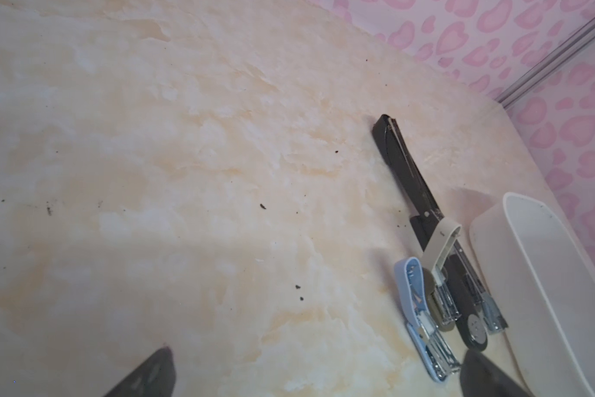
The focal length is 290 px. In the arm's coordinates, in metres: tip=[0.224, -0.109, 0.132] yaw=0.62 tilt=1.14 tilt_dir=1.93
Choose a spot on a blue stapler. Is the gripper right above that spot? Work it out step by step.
Blue stapler: at (422, 318)
Where the gripper would land: (212, 391)
Error right in the picture: about 0.183 m
Error up in the picture: about 0.059 m
Picture right, in the arm's axes = (cos(yaw), sin(yaw)) = (cos(0.62), sin(0.62)) = (0.814, 0.581)
Picture up, in the arm's axes = (-sin(yaw), cos(yaw)) = (-0.581, 0.814)
Move = error right * picture right + error up * picture up = 0.183 * (0.814, 0.581) + 0.059 * (-0.581, 0.814) = (0.115, 0.154) m
Target = tip + move = (0.224, -0.109) + (0.115, 0.154) = (0.339, 0.045) m
Length of the move = sqrt(0.115^2 + 0.154^2) = 0.192 m
Lined up (within 0.02 m)? 0.192 >= 0.02, so no
